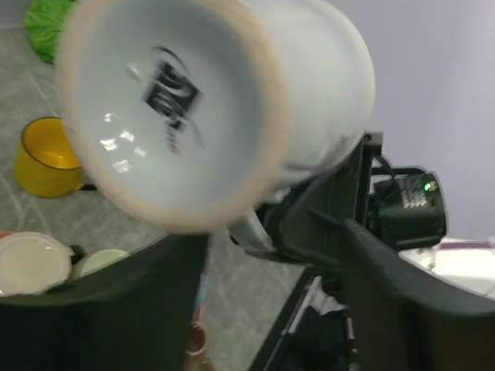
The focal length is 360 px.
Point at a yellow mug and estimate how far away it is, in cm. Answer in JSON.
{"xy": [47, 169], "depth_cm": 47.0}
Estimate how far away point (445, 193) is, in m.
0.73
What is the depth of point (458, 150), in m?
0.69
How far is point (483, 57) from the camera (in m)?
0.61
